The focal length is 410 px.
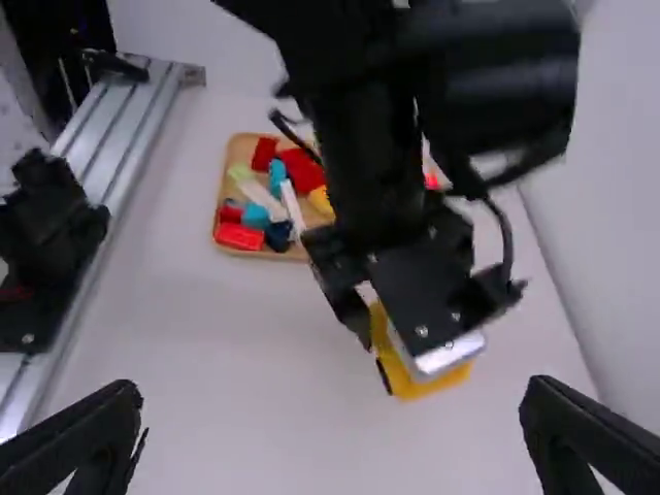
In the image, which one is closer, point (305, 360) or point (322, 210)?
point (305, 360)

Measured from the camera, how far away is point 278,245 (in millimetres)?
565

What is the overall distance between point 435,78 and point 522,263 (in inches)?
22.66

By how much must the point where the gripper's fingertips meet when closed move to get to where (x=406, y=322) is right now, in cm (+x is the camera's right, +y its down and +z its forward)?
(3.9, 0.2, 11.9)

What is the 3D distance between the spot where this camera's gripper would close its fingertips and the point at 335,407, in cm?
40.1

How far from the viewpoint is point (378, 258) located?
0.25 metres

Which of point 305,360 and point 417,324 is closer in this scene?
point 417,324

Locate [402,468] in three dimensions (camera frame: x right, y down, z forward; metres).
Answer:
(0.079, 0.238, 0.442)

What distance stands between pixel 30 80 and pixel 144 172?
0.76 meters

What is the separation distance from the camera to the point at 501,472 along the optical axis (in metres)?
0.46

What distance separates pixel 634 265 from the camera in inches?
21.52

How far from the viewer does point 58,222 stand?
0.38m

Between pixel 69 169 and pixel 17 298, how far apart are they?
158mm

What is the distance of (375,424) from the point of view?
1.529ft

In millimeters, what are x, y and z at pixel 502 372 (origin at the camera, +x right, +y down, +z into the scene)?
(230, 161, 539)

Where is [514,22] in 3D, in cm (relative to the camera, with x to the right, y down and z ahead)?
(7.3, -9.1, 15.9)

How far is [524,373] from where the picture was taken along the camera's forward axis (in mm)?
545

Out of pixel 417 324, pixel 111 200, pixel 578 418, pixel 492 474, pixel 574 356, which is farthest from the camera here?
pixel 574 356

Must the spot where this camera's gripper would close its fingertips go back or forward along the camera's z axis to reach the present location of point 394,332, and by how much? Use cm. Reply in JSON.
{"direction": "forward", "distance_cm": 12.2}

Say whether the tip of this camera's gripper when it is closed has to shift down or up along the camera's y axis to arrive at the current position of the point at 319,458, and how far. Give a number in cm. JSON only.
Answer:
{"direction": "down", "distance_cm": 18.7}

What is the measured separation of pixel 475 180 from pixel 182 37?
2.375 ft

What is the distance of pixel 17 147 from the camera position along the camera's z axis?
1.038ft

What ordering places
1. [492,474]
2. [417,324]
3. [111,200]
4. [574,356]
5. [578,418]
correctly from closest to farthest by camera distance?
[578,418]
[417,324]
[492,474]
[111,200]
[574,356]

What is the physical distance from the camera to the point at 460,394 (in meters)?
0.51

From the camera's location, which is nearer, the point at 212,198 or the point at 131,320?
the point at 131,320

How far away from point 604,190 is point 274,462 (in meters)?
0.60

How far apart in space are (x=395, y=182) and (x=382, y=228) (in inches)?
1.17
